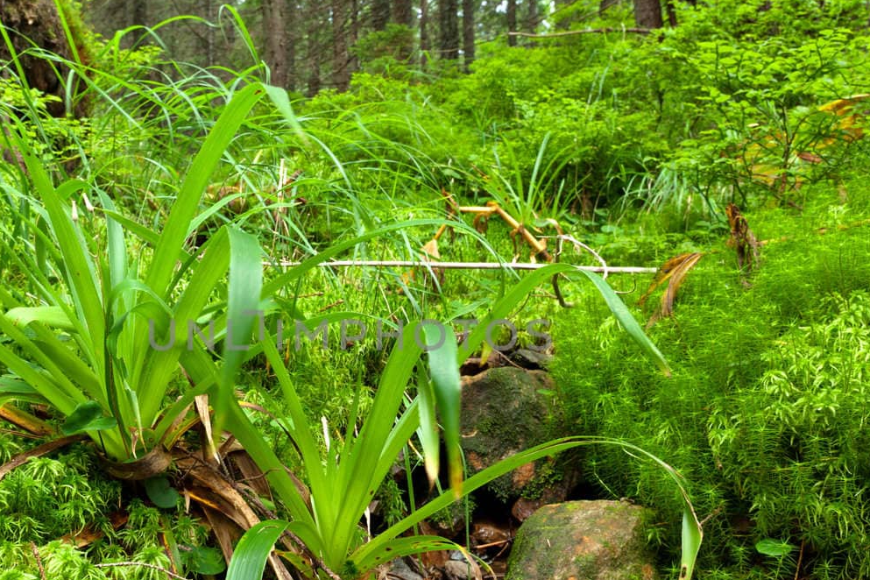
Of the dry brown branch near 491,265 and the sedge plant near 360,480, which is a longer way from the camera?
[a] the sedge plant
[b] the dry brown branch
b
Now find how far the spot at pixel 821,397 is from the dry brown branch near 491,265.
[a] 18.9 centimetres
[b] 69.3 centimetres
[c] 132.4 centimetres
[d] 36.2 centimetres
d
I'd like the distance from the camera to the spot at pixel 821,397.
[a] 47.2 centimetres
[b] 31.3 centimetres
[c] 20.8 centimetres
[d] 71.3 centimetres
d
Need the closer of the spot at pixel 513,500 and the spot at pixel 750,470 to the camera.
[a] the spot at pixel 513,500
[b] the spot at pixel 750,470
b
What is the depth value of the spot at pixel 6,492?
[a] 38.4 centimetres
[b] 65.9 centimetres
b
The sedge plant near 360,480 to the spot at pixel 6,492, how far?
[a] 108.8 centimetres
[b] 26.2 centimetres
[c] 42.1 centimetres
[d] 67.7 centimetres
b
